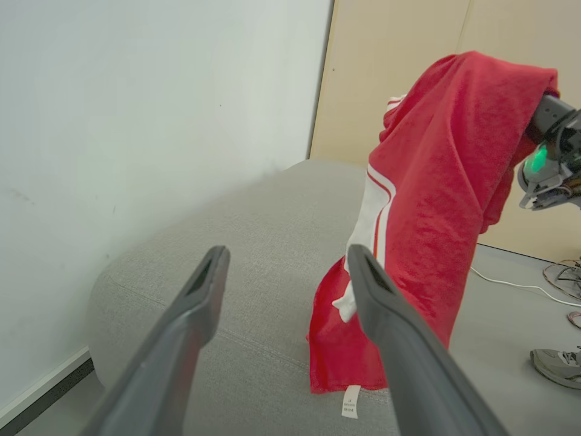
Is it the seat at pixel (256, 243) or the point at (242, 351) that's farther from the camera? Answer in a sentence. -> Of the seat at pixel (256, 243) and the point at (242, 351), the more distant from the viewpoint is the seat at pixel (256, 243).
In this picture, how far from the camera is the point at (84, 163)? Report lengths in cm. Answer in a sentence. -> The distance from the camera to the point at (84, 163) is 51.8 centimetres.
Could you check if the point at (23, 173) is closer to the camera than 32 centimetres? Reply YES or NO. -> NO
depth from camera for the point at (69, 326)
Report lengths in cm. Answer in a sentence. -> From where the picture was taken, the point at (69, 326) is about 56.3 centimetres away.
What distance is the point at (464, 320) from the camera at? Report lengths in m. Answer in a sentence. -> Along the camera's viewing axis, the point at (464, 320) is 0.984 metres out.
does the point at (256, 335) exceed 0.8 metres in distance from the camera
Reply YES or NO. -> NO
